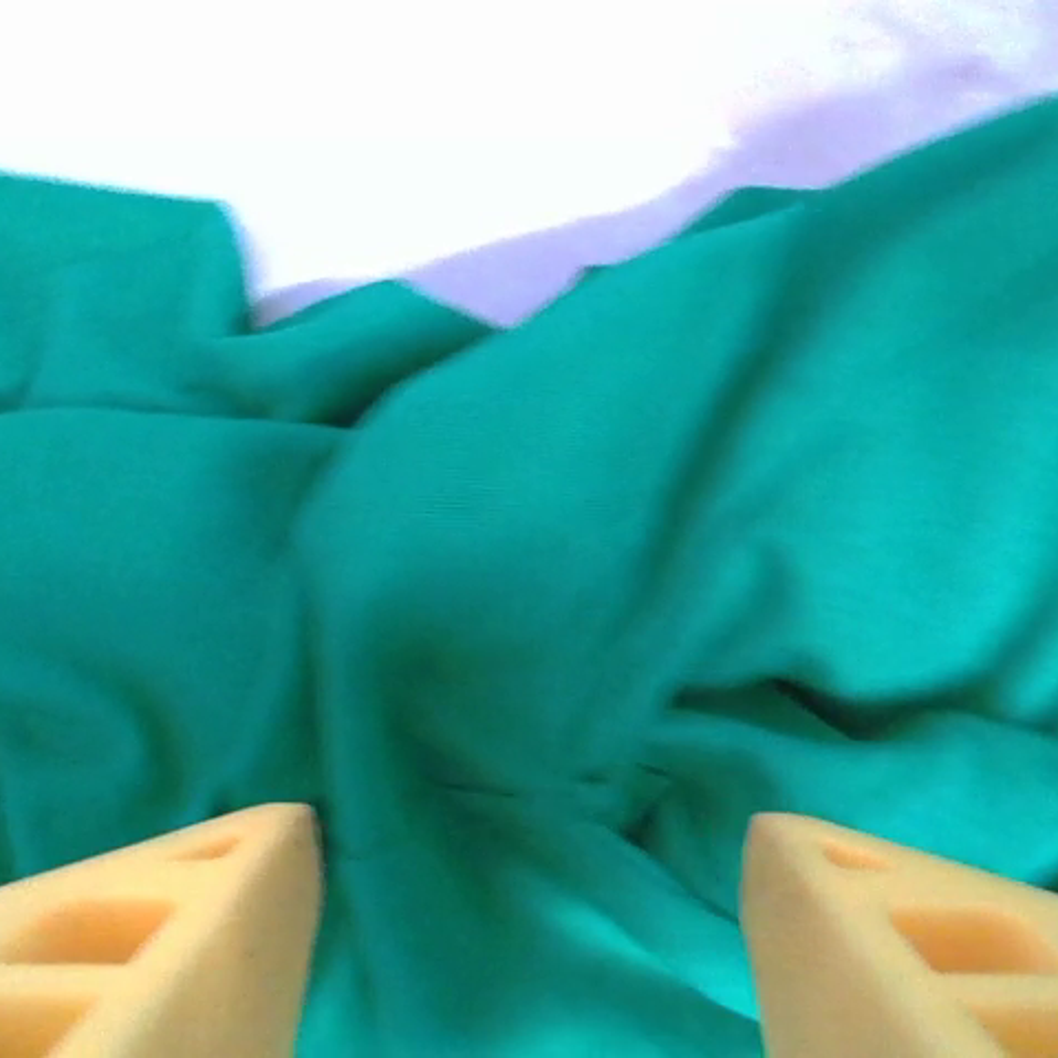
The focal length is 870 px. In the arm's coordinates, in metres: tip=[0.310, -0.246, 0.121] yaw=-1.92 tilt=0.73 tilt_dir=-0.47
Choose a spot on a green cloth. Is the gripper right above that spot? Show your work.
Green cloth: at (840, 516)
Going straight down, the gripper lands at: (503, 829)
Error right in the image ≈ 0.052 m
Error up in the image ≈ 0.048 m
Image right, in the arm's axes = (cos(yaw), sin(yaw)) = (cos(-1.92), sin(-1.92)) = (-0.342, -0.940)
Image up, in the arm's axes = (-sin(yaw), cos(yaw)) = (0.940, -0.342)
Move = error right × image right + error up × image up = 0.052 × (-0.342, -0.940) + 0.048 × (0.940, -0.342) = (0.027, -0.065) m
New position = tip + move = (0.310, -0.246) + (0.027, -0.065) = (0.337, -0.311) m
Distance to move = √(0.027² + (-0.065)²) = 0.070 m
Lined up (within 0.02 m)? 0.070 ≥ 0.02, so no
